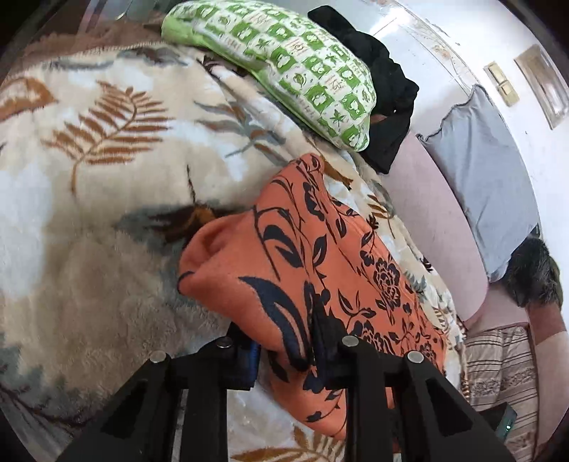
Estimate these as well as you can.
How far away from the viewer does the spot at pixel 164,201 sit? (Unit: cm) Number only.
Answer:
14
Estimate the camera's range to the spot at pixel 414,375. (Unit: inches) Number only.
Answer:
2
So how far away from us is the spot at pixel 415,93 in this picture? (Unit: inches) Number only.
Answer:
15
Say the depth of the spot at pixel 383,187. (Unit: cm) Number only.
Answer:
46
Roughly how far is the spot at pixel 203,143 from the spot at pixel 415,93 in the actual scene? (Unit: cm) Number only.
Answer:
55
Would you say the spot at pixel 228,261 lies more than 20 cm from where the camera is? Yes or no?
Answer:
No.
